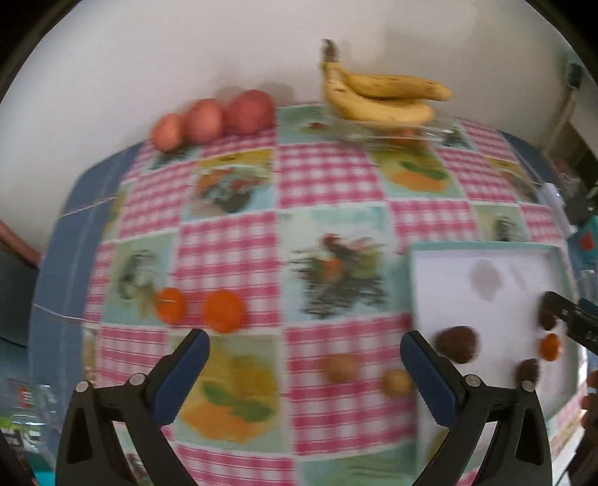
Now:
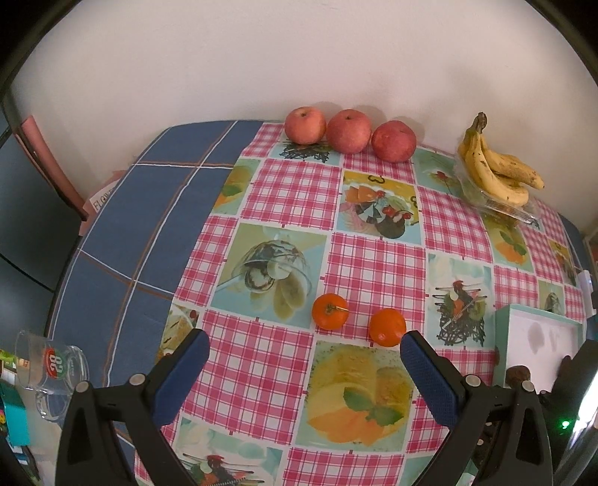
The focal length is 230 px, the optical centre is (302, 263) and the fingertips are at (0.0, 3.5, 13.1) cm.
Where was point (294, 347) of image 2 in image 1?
[155, 345]
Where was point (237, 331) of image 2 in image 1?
[119, 339]
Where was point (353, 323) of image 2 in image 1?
[200, 313]
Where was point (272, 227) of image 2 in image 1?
[137, 239]
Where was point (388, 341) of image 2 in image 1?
[225, 327]
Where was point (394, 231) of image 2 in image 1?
[240, 203]
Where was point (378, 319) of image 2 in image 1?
[209, 305]
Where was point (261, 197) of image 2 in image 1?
[131, 215]
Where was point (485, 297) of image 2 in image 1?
[378, 245]
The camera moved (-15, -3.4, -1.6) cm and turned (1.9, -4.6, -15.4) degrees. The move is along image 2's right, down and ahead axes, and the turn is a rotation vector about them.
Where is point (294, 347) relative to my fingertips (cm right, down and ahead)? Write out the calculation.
Same point in image 1: (155, 345)
Lens distortion: too large to triangulate
Depth ≈ 22.1 cm
Right of the camera ≈ -0.9 cm
Down from the camera ≈ 8.5 cm
Offset = (right, down, depth) − fingertips = (-0.9, 8.5, 22.1) − (0.0, 3.5, 13.1) = (-0.9, 5.0, 9.0) cm
Between the fingers? no
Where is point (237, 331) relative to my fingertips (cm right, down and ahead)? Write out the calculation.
Same point in image 1: (119, 339)
Lens distortion: too large to triangulate
Depth ≈ 22.8 cm
Right of the camera ≈ -6.9 cm
Down from the camera ≈ 7.2 cm
Offset = (right, down, depth) − fingertips = (-6.9, 7.2, 22.8) − (0.0, 3.5, 13.1) = (-6.9, 3.7, 9.7) cm
Between the fingers? no
